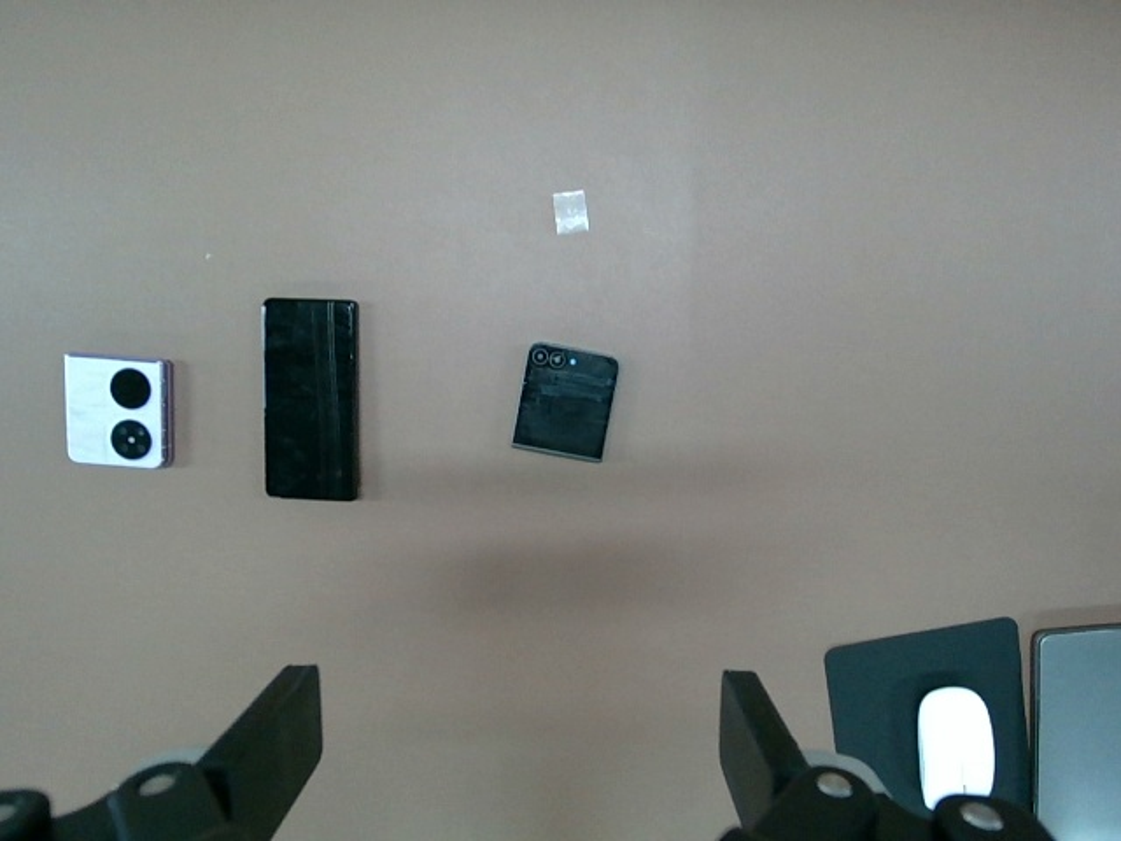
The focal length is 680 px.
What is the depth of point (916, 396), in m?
0.530
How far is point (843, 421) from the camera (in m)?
0.533
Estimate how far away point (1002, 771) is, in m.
0.573
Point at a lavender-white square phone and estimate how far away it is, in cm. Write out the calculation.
Pixel: (121, 410)
Opposite edges: (117, 360), (117, 466)
Size in the image = 466 - 360 = 106 px
Real size ≈ 8.3 cm
Distance = focal length * real size / size in the image = 680 * 8.3 / 106 = 53.2 cm
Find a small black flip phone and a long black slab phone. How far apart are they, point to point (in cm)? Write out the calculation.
Small black flip phone: at (568, 403), depth ≈ 52.5 cm
Long black slab phone: at (312, 400), depth ≈ 52.2 cm
Difference in the image plane ≈ 19.7 cm
Depth difference = 52.5 - 52.2 = 0.3 cm
Straight-line distance = sqrt(difference in the image plane^2 + depth difference^2) = sqrt(19.7^2 + 0.3^2) = 19.7 cm
